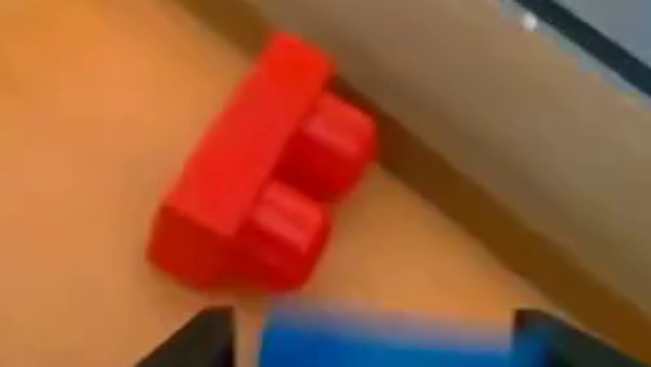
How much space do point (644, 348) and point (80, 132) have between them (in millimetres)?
167

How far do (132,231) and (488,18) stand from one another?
11.0 cm

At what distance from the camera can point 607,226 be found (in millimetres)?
200

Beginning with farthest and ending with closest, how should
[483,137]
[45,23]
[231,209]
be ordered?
1. [45,23]
2. [483,137]
3. [231,209]

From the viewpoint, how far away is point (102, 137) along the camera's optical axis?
0.232 meters

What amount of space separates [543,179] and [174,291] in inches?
3.95

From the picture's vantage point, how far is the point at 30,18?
0.793 feet

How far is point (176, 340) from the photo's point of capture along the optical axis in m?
0.093

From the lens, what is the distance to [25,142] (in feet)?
0.741

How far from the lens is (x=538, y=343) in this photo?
3.73 inches

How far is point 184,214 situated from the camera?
18.4 cm

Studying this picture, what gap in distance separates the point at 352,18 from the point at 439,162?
0.150 feet

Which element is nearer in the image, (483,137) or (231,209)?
(231,209)

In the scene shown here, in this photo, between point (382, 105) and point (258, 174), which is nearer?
point (258, 174)

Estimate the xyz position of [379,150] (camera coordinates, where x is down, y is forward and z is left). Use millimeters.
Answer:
(-9, 232, -16)

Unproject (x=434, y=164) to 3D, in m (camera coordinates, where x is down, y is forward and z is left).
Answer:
(-0.005, 0.225, -0.030)

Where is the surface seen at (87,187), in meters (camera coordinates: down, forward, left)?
(0.001, 0.224, 0.067)

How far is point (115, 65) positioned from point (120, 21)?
0.016 metres

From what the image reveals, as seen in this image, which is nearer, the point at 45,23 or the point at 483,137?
the point at 483,137

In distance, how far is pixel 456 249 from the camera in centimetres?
23.0

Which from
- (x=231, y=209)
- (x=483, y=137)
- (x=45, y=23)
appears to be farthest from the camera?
(x=45, y=23)

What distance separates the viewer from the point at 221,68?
0.799 ft

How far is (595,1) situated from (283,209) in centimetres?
151.0
